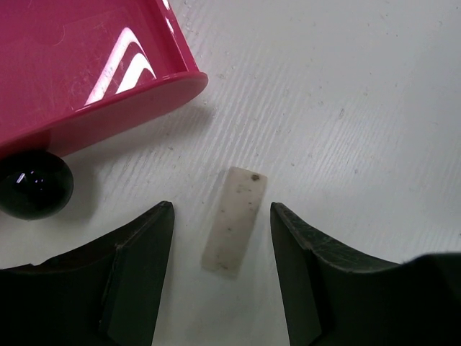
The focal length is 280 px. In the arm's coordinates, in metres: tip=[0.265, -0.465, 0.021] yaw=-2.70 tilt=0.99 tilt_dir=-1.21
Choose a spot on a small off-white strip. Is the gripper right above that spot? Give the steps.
Small off-white strip: at (233, 220)
Where the gripper would land: (220, 207)
Error right in the picture: about 0.007 m
Error up in the picture: about -0.008 m
Picture right, in the arm's axes = (cos(yaw), sin(yaw)) = (cos(-2.70), sin(-2.70)) = (-0.904, -0.427)
Picture up, in the arm's axes = (-sin(yaw), cos(yaw)) = (0.427, -0.904)
Move = error right * picture right + error up * picture up = 0.007 * (-0.904, -0.427) + (-0.008) * (0.427, -0.904) = (-0.010, 0.004) m
Goal = tip + move = (0.265, -0.465) + (-0.010, 0.004) = (0.255, -0.461) m
Length of the move = sqrt((-0.010)^2 + 0.004^2) = 0.011 m
Lined up (within 0.02 m)? 0.011 < 0.02, so yes
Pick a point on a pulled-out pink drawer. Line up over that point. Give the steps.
Pulled-out pink drawer: at (72, 58)
Where the gripper would land: (220, 207)
Error right in the picture: about -0.078 m
Error up in the picture: about 0.078 m
Picture right, in the arm's axes = (cos(yaw), sin(yaw)) = (cos(-2.70), sin(-2.70)) = (-0.904, -0.427)
Picture up, in the arm's axes = (-sin(yaw), cos(yaw)) = (0.427, -0.904)
Move = error right * picture right + error up * picture up = -0.078 * (-0.904, -0.427) + 0.078 * (0.427, -0.904) = (0.104, -0.037) m
Goal = tip + move = (0.265, -0.465) + (0.104, -0.037) = (0.369, -0.502) m
Length of the move = sqrt(0.104^2 + (-0.037)^2) = 0.110 m
Lined up to begin with (within 0.02 m)? 0.110 >= 0.02, so no
